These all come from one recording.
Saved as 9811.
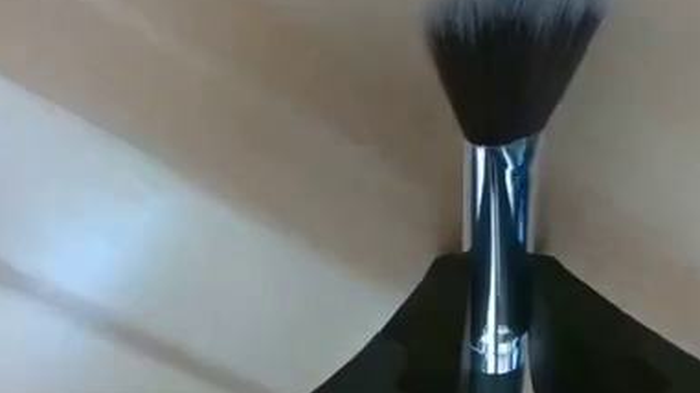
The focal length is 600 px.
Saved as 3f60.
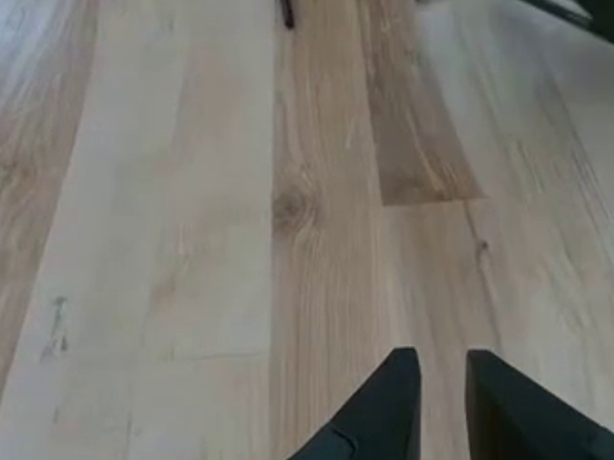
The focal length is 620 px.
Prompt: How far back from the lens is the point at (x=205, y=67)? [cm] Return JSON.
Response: {"answer_cm": 31.0}

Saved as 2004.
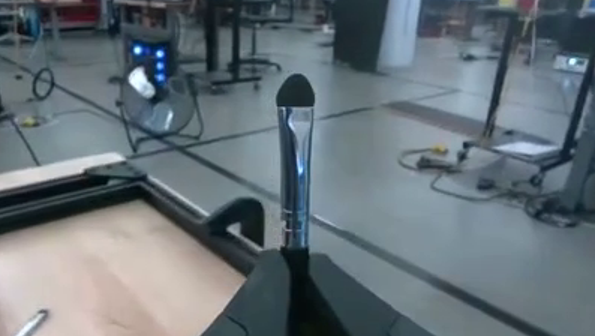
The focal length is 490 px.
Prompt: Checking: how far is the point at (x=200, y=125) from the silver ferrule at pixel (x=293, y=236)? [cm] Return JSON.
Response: {"answer_cm": 360.5}

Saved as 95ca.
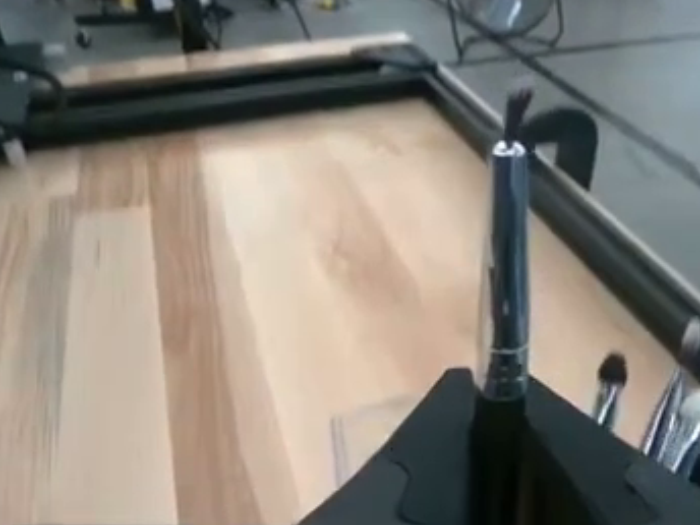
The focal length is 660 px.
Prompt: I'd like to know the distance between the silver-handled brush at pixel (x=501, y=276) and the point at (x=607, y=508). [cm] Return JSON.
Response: {"answer_cm": 3.7}

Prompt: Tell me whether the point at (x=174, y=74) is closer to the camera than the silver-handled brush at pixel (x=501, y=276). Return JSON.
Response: {"answer": false}

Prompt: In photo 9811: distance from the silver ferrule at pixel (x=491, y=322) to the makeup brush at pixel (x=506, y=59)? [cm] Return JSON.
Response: {"answer_cm": 4.6}

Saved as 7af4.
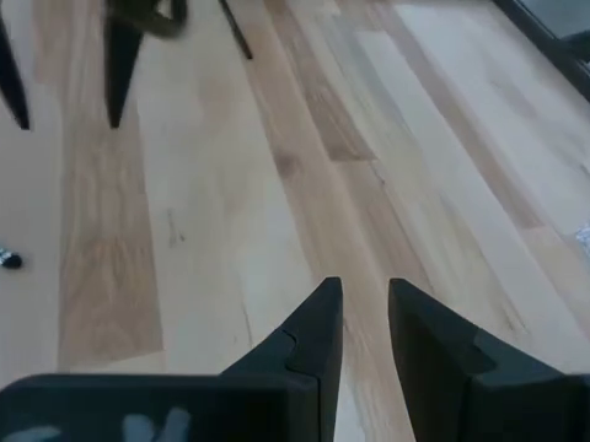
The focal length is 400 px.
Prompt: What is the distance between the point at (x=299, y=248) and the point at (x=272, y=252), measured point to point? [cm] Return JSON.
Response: {"answer_cm": 1.7}

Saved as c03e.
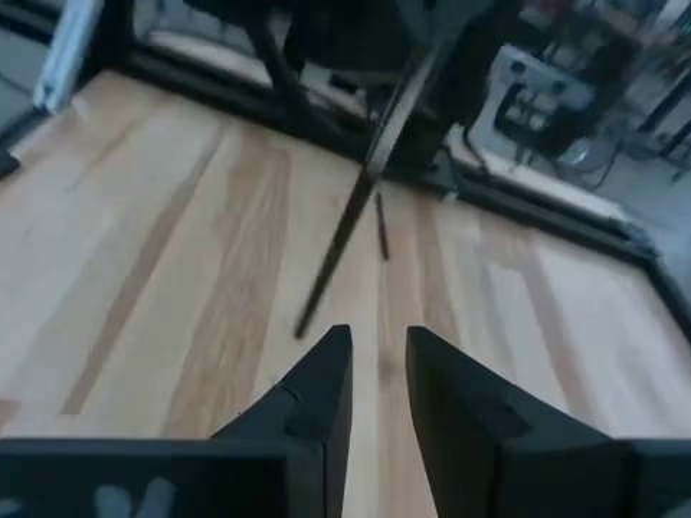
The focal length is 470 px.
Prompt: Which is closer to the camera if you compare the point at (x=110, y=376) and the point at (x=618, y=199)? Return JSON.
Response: {"answer": "point at (x=110, y=376)"}

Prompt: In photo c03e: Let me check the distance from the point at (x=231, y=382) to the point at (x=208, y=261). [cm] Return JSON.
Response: {"answer_cm": 10.5}

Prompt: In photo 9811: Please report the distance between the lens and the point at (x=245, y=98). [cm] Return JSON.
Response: {"answer_cm": 10.3}

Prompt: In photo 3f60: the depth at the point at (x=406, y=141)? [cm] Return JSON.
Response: {"answer_cm": 26.3}

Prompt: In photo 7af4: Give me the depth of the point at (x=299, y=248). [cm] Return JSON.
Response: {"answer_cm": 25.2}

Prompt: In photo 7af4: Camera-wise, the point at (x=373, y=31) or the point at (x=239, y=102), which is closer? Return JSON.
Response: {"answer": "point at (x=239, y=102)"}

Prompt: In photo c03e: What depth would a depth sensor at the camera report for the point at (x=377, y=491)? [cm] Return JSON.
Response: {"answer_cm": 28.1}

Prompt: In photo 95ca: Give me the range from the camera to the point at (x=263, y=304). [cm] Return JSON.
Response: {"answer_cm": 34.6}

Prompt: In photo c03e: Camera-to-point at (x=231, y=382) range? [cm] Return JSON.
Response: {"answer_cm": 29.4}

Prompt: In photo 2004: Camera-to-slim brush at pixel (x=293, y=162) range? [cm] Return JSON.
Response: {"answer_cm": 10.3}

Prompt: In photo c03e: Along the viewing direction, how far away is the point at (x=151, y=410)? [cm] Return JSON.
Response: {"answer_cm": 26.2}

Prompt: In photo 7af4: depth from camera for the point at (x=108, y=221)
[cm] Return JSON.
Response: {"answer_cm": 23.9}

